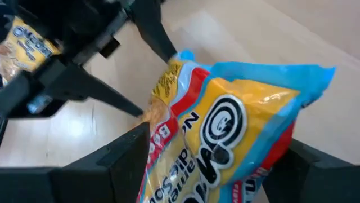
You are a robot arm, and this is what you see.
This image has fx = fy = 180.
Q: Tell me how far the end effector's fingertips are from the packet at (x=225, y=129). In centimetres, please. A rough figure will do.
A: It's 3 cm.
